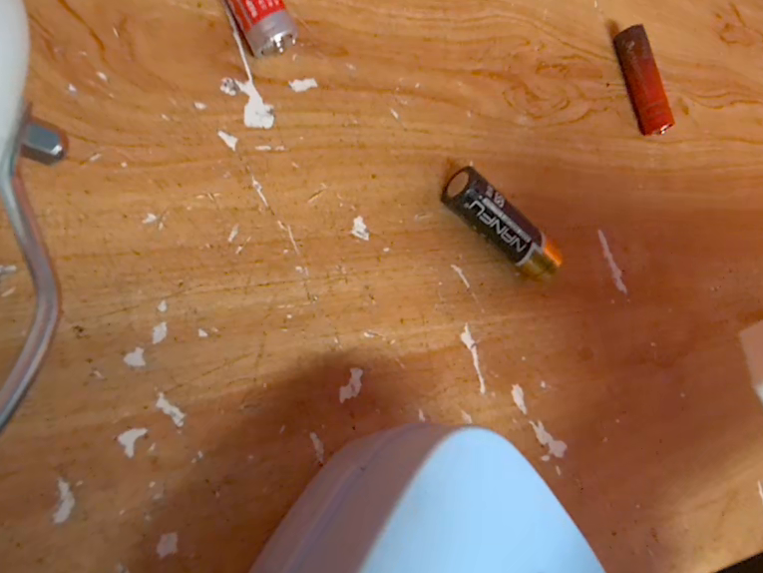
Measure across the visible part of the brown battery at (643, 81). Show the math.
Real span ~ 5.0 cm
Endpoints: (626, 28), (660, 133)
Span in pixels = sqrt((660 - 626)**2 + (133 - 28)**2) = 110 px
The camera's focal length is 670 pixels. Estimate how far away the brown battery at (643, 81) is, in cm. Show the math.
Depth = focal length * real span / span in pixels = 670 * 5.0 / 110 = 30.5 cm
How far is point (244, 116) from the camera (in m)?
0.18
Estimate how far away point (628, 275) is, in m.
0.29
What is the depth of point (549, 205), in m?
0.26
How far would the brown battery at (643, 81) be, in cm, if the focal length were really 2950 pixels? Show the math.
Depth = focal length * real span / span in pixels = 2950 * 5.0 / 110 = 134.1 cm
